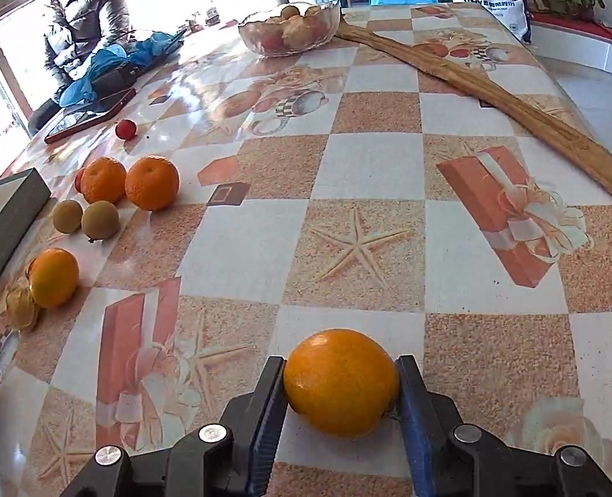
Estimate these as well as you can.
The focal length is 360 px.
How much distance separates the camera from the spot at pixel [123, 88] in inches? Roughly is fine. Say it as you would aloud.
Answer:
eighteen inches
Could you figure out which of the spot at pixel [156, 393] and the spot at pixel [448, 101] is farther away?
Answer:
the spot at pixel [448, 101]
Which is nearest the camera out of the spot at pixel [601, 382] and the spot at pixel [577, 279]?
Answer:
the spot at pixel [601, 382]
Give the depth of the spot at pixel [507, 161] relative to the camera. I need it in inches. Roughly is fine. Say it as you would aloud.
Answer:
seven inches
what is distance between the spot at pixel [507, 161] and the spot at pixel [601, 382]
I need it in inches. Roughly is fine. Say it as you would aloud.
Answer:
five inches
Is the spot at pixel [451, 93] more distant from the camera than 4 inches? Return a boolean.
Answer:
true
